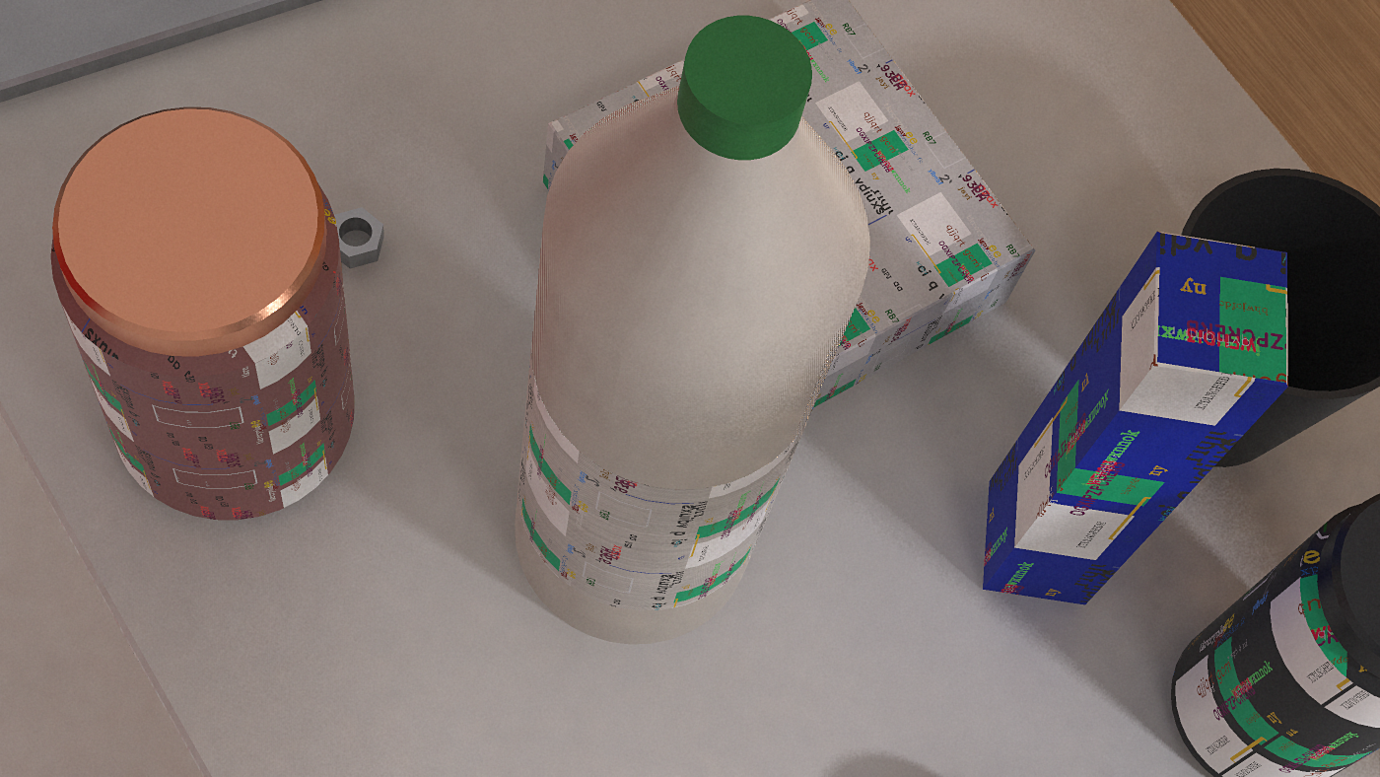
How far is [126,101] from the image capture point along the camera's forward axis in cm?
80.1

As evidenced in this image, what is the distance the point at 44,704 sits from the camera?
59.26 inches

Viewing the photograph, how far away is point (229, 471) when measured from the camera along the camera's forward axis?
688mm

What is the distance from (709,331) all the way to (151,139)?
214 mm

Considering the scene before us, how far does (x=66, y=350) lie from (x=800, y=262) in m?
0.359

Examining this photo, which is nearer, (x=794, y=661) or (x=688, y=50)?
(x=688, y=50)

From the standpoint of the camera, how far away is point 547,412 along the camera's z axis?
598 millimetres

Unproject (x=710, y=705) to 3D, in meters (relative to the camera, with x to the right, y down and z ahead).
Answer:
(0.007, 0.114, 0.727)

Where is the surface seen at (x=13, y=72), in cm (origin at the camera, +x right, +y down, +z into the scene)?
(-26.3, -12.3, 78.7)

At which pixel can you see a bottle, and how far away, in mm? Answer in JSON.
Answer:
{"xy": [681, 335], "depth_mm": 514}

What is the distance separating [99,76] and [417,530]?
231mm

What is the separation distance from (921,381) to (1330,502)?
0.545 ft

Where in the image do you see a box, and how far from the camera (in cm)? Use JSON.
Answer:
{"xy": [1138, 415], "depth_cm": 60.5}

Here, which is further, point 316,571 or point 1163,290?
point 316,571

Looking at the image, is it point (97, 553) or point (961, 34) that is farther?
point (961, 34)

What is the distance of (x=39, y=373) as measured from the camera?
750 mm

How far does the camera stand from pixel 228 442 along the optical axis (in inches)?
26.18

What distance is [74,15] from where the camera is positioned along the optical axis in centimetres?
80.1

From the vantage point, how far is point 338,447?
28.88 inches
